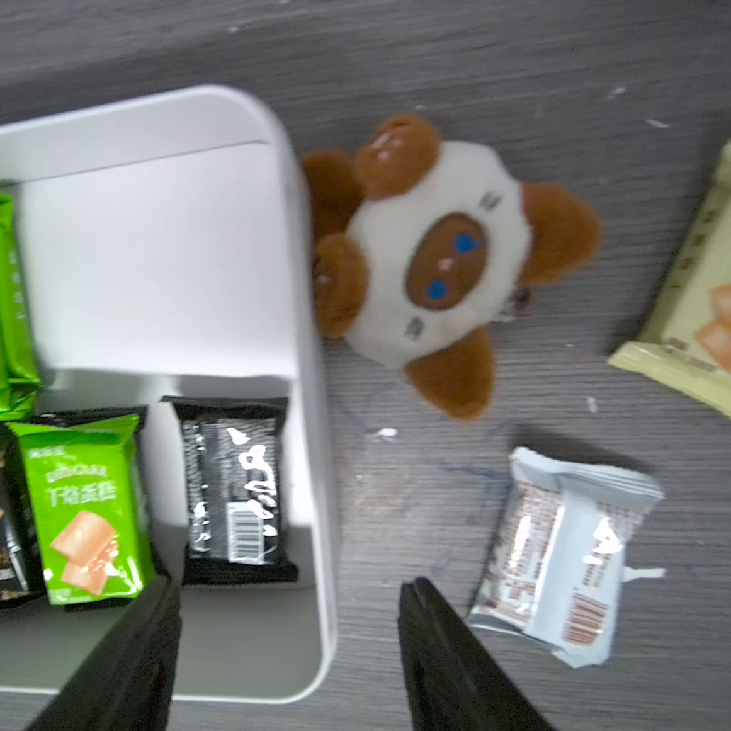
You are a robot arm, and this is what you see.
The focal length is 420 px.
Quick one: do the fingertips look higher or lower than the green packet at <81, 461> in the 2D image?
lower

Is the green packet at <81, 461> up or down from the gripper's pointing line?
down

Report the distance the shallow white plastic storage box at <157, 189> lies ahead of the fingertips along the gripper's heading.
124 millimeters

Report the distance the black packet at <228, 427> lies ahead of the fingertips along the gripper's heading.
80 millimeters

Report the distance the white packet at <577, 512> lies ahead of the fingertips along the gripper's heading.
57 millimeters

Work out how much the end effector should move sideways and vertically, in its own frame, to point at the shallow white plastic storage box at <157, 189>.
left: 62 millimeters, up: 66 millimeters

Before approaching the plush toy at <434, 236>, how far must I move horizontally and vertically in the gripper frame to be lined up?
right: 40 millimeters, up: 60 millimeters

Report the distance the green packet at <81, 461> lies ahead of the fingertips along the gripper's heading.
69 millimeters

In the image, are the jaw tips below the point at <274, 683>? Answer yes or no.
no

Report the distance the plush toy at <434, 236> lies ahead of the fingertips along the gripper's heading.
72 millimeters

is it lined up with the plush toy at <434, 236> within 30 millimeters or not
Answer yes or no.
no

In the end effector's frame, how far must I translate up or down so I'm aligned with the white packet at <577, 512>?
down: 33 millimeters

